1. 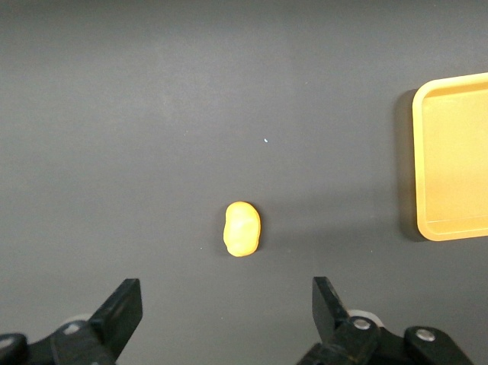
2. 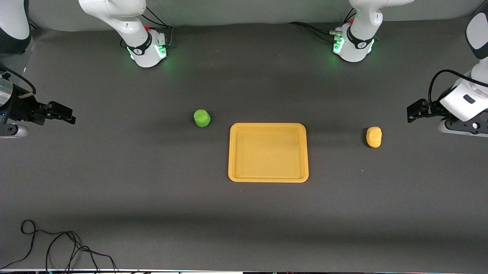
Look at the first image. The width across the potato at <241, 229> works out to 6.2 centimeters.
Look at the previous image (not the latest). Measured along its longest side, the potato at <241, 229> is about 9.4 centimeters.
